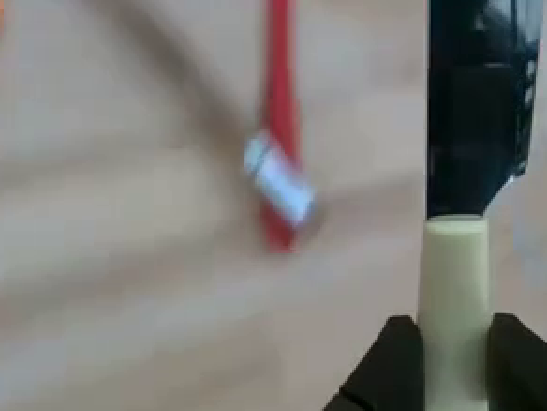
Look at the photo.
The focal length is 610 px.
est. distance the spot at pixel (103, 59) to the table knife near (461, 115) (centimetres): 20.9
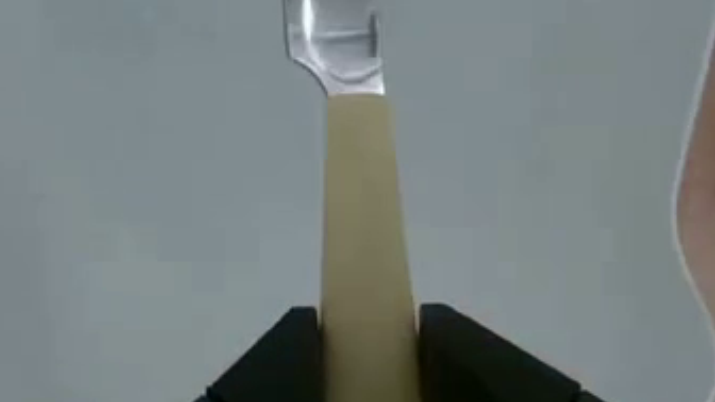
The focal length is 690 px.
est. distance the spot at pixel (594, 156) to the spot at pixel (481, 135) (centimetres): 3.5
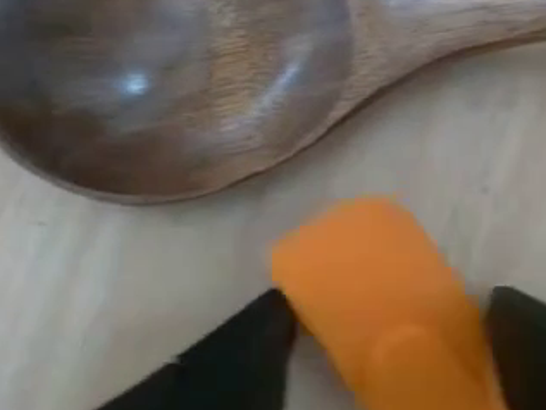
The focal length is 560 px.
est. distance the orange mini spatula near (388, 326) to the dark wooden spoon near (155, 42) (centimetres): 5.8
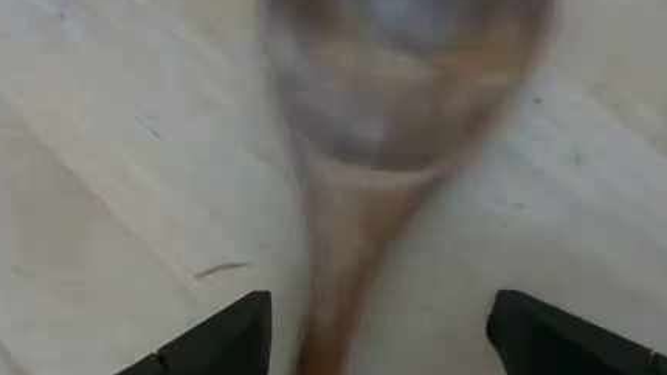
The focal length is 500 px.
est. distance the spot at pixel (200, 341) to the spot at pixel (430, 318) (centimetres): 4.3
